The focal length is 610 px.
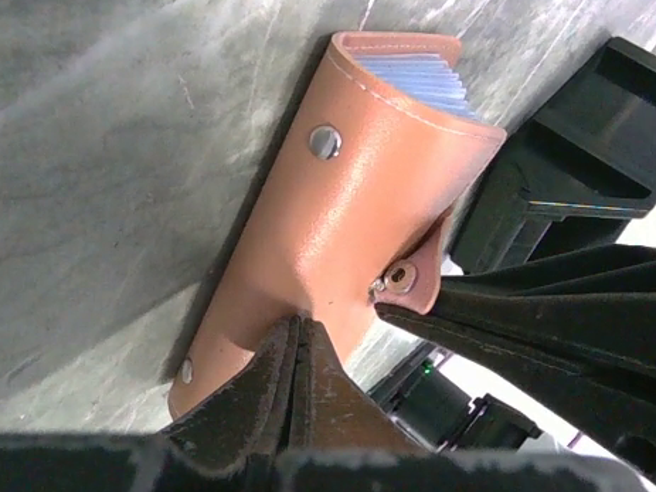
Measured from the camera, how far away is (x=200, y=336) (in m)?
0.162

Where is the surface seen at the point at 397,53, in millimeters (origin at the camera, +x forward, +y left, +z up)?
(145, -16, 46)

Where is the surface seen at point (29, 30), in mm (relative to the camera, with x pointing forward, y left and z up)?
(73, 36, 26)

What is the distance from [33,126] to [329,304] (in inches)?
3.42

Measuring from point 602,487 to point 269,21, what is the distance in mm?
96

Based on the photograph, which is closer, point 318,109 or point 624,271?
point 318,109

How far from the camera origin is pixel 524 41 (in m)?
0.242

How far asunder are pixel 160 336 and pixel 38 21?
91 millimetres

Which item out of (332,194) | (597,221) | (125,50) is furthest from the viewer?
(597,221)

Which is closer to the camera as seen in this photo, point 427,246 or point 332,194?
point 332,194

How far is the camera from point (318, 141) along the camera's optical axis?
12.6 cm

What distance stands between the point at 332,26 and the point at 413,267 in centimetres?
6.8

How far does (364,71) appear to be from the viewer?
11.8cm

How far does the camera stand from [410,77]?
14.2 cm

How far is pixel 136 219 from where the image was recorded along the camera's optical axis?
11.3 centimetres

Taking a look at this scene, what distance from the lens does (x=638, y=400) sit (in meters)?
0.132

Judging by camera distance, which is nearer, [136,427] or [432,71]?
[432,71]

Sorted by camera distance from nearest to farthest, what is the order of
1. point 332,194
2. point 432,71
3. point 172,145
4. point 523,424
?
point 172,145
point 332,194
point 432,71
point 523,424

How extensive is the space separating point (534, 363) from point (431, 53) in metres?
0.083

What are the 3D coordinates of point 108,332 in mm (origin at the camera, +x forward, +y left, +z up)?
(130, 47, -18)

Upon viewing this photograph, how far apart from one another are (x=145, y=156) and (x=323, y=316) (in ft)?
0.222

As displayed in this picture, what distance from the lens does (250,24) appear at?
0.345 feet

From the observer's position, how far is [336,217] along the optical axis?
0.436ft
